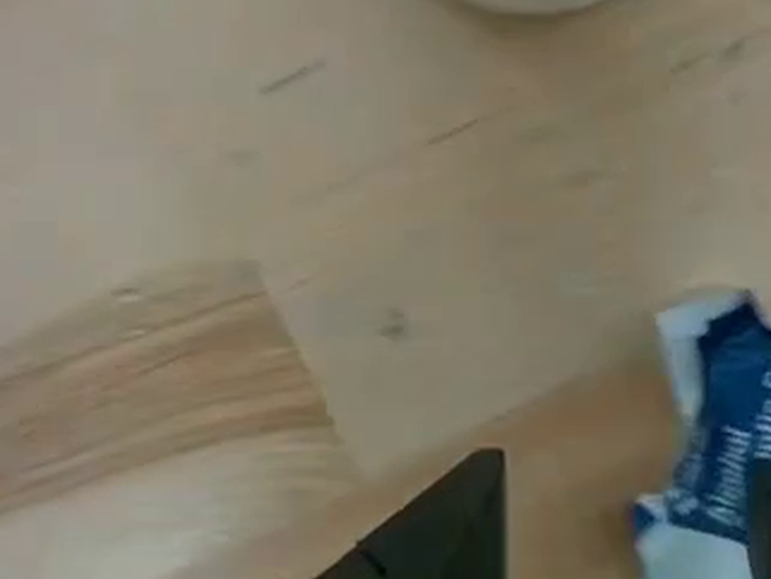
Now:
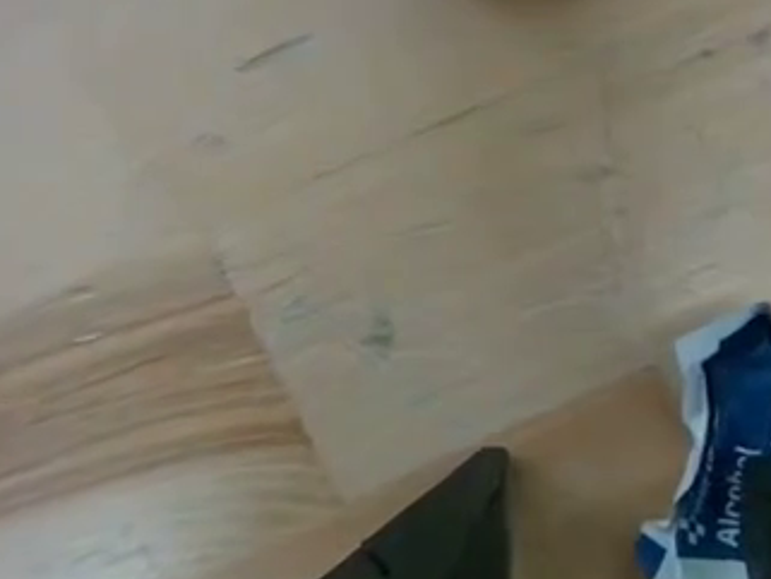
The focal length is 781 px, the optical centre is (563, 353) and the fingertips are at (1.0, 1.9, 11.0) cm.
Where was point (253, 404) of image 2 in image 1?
[283, 390]
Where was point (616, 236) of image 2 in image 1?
[604, 234]
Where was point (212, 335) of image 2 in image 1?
[245, 329]
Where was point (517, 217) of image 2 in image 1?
[515, 218]
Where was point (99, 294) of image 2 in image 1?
[143, 295]
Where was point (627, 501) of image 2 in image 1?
[622, 474]
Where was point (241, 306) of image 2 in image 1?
[270, 303]
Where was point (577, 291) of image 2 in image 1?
[571, 285]
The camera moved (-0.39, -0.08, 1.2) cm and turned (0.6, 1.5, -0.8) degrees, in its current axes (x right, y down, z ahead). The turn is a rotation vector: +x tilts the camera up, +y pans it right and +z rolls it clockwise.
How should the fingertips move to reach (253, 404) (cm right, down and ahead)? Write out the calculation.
Same point in image 1: (283, 390)
Lens distortion: small
With the camera's turn undone = (283, 390) rotated by (-0.6, -1.5, 0.8) degrees = (259, 395)
Shift in y = 395 − 404 = -9 px, too small to triangulate
Depth by eye ≈ 10.9 cm
Right of the camera = (x − centre x) × depth / focal length = (253 − 563) × 10.9 / 781 = -4.3 cm
Down from the camera = (y − centre y) × depth / focal length = (404 − 353) × 10.9 / 781 = 0.7 cm
Offset = (right, down, depth) − fingertips = (-4.3, 0.7, 10.9) − (1.0, 1.9, 11.0) = (-5.3, -1.2, -0.1) cm
Between the fingers? no
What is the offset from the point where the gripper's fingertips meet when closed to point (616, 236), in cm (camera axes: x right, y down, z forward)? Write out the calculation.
Same point in image 1: (604, 234)
Lens distortion: small
With the camera's turn undone = (604, 234) rotated by (-0.6, -1.5, 0.8) degrees = (585, 243)
Shift in x = 585 − 616 = -31 px
Pixels from centre = 585 − 563 = 22 px
Depth = (focal length × move right − pixels from centre × move ahead) / shift = (781 × (-0.39) − 22 × 1.2) / (-31) = (-304.59 − 26.4) / (-31) = -330.99 / (-31) = 10.7 cm
Right of the camera = (x − centre x) × depth / focal length = (616 − 563) × 10.7 / 781 = 0.7 cm
Down from the camera = (y − centre y) × depth / focal length = (236 − 353) × 10.7 / 781 = -1.6 cm
Offset = (right, down, depth) − fingertips = (0.7, -1.6, 10.7) − (1.0, 1.9, 11.0) = (-0.3, -3.5, -0.3) cm
Between the fingers? no
